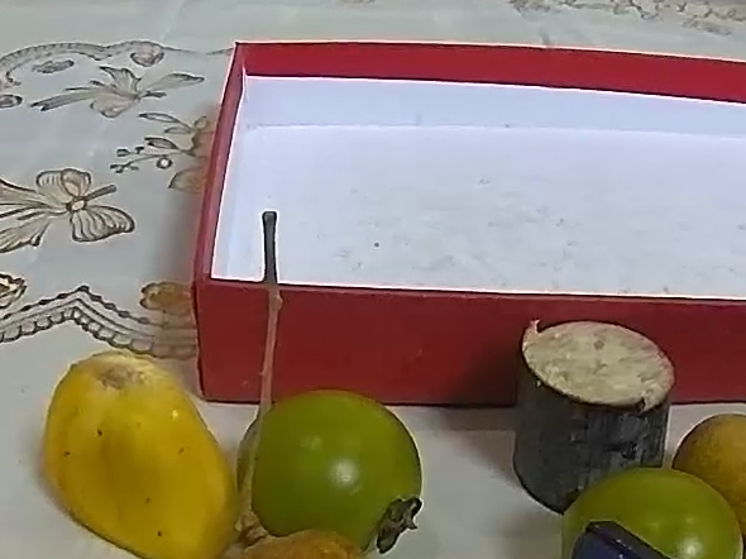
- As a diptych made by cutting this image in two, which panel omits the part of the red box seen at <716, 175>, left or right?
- Left
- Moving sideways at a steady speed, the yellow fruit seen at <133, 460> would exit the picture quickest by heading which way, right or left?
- Left
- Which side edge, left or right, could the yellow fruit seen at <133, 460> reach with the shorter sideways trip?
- Left
